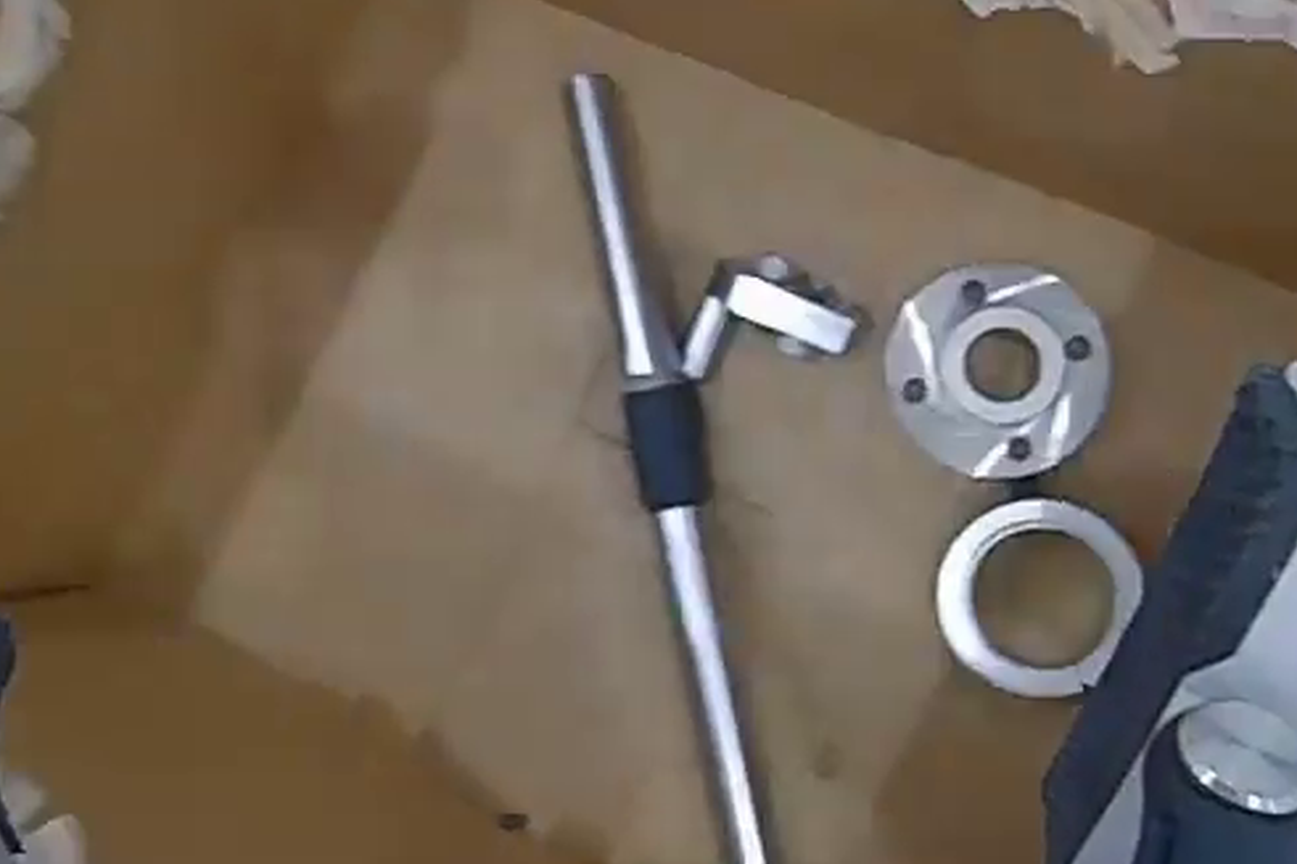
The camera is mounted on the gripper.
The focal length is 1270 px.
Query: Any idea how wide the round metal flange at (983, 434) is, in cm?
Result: 5.7
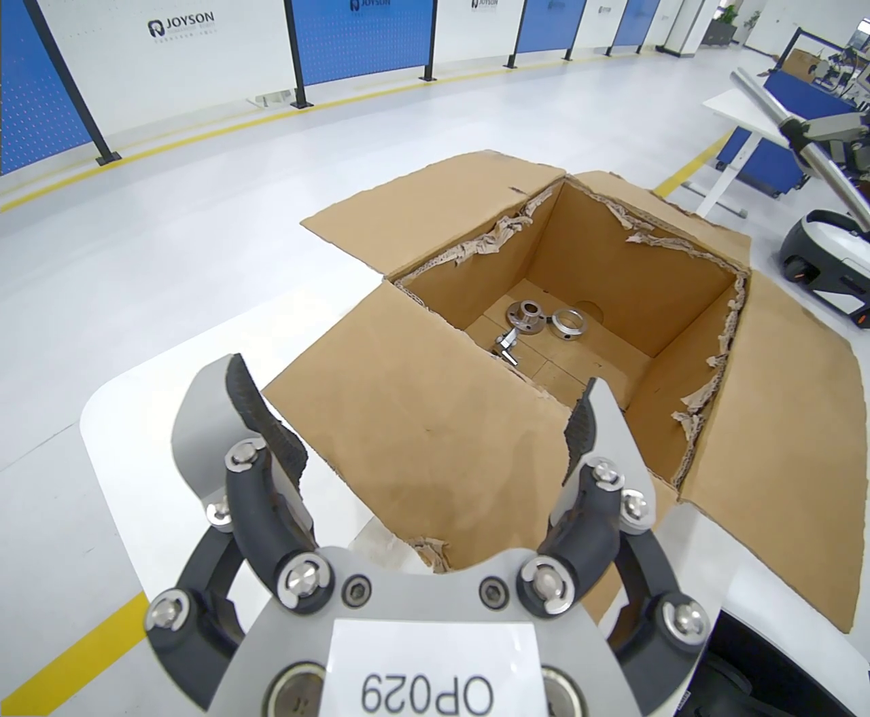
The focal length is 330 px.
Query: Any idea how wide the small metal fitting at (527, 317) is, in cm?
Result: 4.9
